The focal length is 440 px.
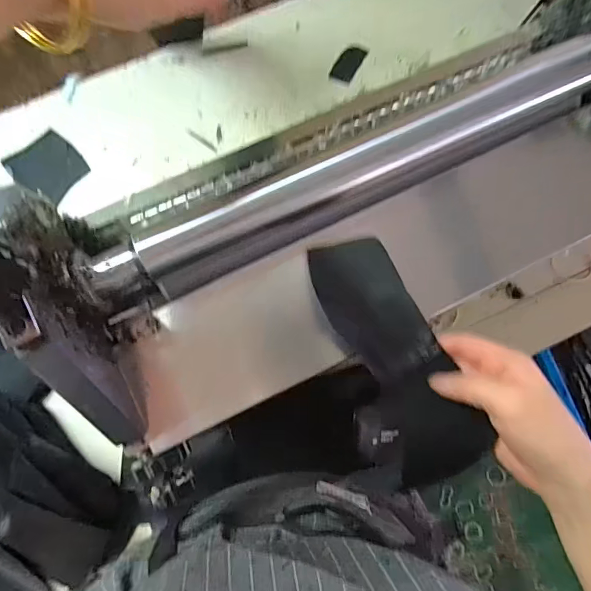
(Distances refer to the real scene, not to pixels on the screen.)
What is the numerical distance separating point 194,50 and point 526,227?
19.00 inches

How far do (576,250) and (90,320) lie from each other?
557 millimetres

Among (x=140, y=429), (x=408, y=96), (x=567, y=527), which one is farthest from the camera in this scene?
(x=408, y=96)

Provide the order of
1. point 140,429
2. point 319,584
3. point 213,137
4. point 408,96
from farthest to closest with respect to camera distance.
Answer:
point 213,137, point 408,96, point 140,429, point 319,584

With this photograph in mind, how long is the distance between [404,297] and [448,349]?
0.163 feet

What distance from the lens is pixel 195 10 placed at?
0.254 m

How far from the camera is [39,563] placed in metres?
0.456

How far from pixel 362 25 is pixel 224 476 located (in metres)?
0.576

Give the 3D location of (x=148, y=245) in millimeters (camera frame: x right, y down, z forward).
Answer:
(-101, -34, 302)

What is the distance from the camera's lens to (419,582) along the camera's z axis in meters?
0.260

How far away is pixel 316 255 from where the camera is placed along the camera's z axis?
1.105ft

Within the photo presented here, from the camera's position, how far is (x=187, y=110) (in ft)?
1.768

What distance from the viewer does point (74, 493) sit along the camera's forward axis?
1.497 feet

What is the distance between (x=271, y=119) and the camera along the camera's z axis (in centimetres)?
55.1

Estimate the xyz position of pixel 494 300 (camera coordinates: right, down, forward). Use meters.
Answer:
(0.248, 0.006, 0.549)

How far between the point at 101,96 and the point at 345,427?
0.491 metres

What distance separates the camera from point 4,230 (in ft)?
0.846

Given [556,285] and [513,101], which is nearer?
[513,101]

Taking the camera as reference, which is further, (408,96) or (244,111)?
(244,111)

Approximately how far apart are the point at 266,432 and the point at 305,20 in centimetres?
51.3

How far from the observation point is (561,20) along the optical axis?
0.406 metres

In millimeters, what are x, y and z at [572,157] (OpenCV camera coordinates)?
(312, -155, 493)
